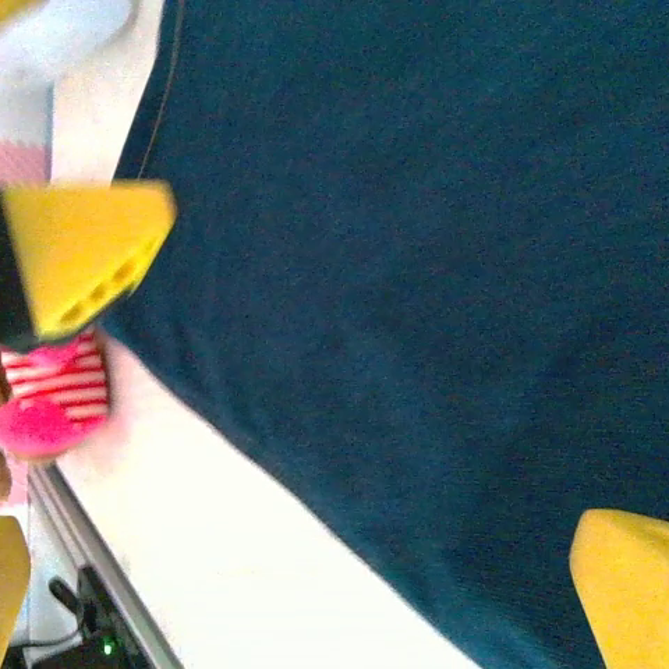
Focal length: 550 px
What is the separation between the fingertips and the denim skirt at x=449, y=279, in cm?
10.6
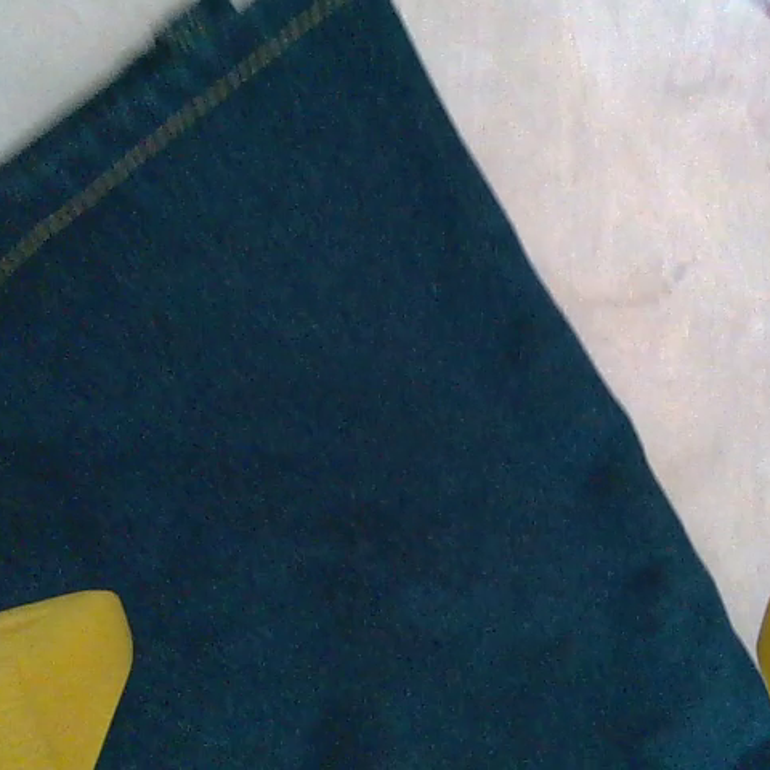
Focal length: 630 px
What is the separation between the fingertips and the denim at x=287, y=449, in cm?
10.4
